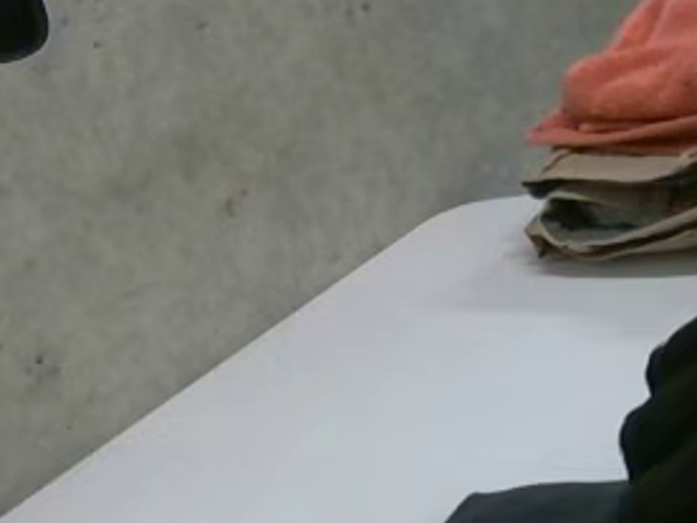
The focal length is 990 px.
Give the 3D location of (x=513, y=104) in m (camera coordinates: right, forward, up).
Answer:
(0.181, 1.075, 0.171)

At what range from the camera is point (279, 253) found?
0.843m

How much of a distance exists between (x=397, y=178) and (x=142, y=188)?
277mm

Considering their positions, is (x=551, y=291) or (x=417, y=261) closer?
(x=551, y=291)

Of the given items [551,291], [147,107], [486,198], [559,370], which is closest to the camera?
[559,370]

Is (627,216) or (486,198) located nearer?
(627,216)

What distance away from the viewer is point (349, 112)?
2.983ft

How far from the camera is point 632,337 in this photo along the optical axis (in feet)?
1.773

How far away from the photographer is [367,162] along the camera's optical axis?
3.022 feet

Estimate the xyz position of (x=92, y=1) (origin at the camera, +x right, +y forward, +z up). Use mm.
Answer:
(-189, 737, 193)

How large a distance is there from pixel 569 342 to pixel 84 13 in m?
0.427

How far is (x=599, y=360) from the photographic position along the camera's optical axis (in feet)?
1.738

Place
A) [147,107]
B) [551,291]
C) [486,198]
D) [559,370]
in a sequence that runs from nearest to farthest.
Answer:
[559,370] → [551,291] → [147,107] → [486,198]

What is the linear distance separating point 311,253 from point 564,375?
376 millimetres

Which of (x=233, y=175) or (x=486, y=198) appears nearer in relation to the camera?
(x=233, y=175)

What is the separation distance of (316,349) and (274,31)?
11.54 inches

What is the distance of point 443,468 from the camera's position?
1.595 feet

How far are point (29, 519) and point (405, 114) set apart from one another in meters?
0.513

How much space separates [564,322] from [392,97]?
411 mm

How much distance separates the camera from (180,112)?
78.6cm

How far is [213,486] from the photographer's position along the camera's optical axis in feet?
1.883

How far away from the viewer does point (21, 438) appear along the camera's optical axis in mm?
684

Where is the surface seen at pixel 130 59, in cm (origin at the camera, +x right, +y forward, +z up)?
(-16.5, 75.6, 15.4)
